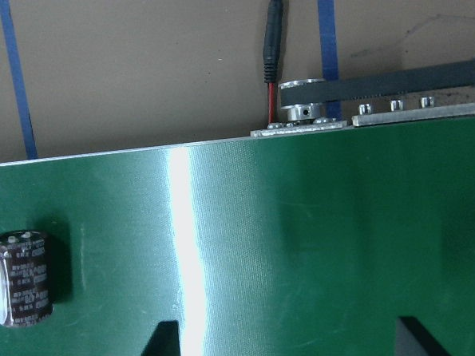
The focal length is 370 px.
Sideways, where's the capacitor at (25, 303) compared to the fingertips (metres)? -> Best guess: 0.152 metres left.
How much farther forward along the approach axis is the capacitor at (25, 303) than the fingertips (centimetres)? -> It's 6.2 centimetres.
